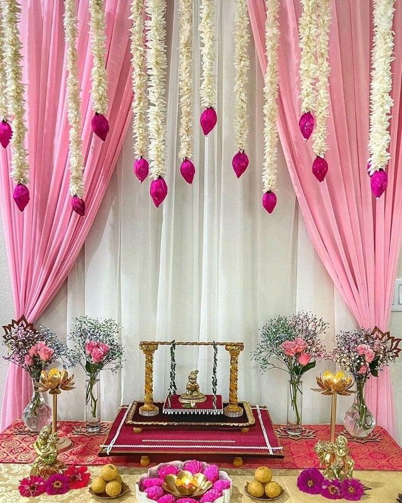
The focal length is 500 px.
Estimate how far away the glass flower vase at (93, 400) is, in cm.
181.9
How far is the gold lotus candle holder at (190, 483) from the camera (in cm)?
134.6
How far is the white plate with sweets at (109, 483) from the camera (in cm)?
137.7
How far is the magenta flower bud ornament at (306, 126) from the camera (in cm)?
171.3
